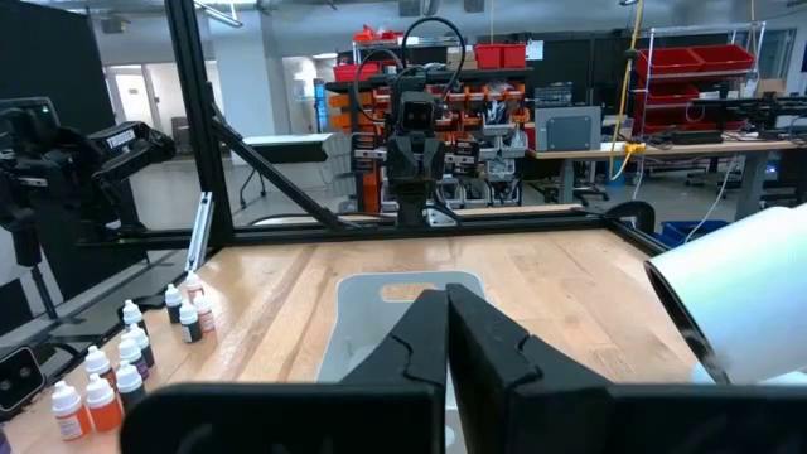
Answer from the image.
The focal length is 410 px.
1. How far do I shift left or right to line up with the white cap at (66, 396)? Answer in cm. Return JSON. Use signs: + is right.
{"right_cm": -28.0}
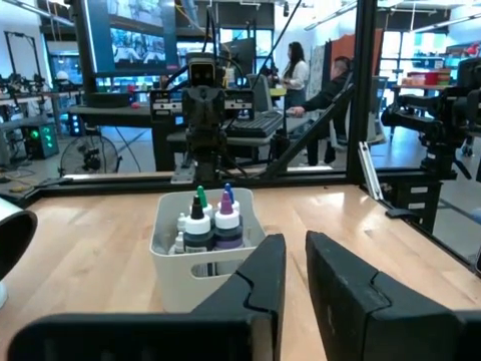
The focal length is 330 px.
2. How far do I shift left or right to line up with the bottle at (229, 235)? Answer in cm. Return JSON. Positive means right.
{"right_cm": -4.8}
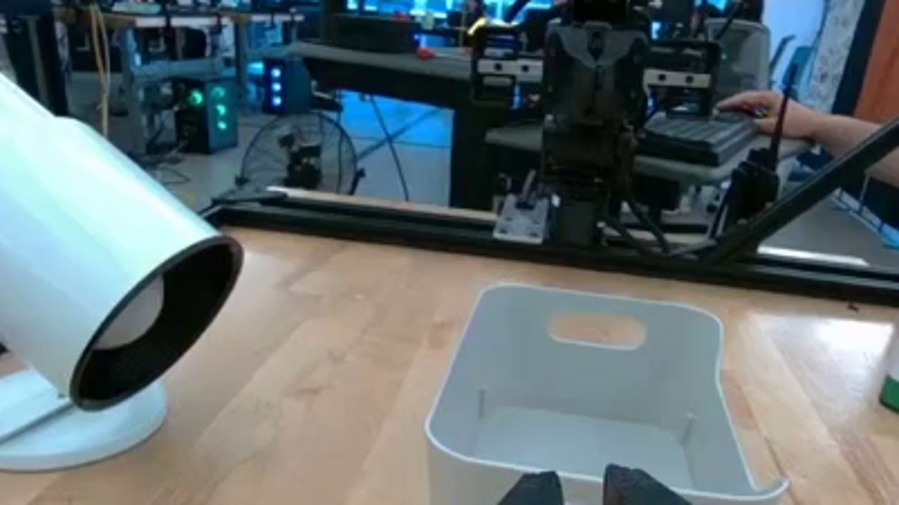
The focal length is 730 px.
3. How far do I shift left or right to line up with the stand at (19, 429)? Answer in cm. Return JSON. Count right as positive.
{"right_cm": -26.4}
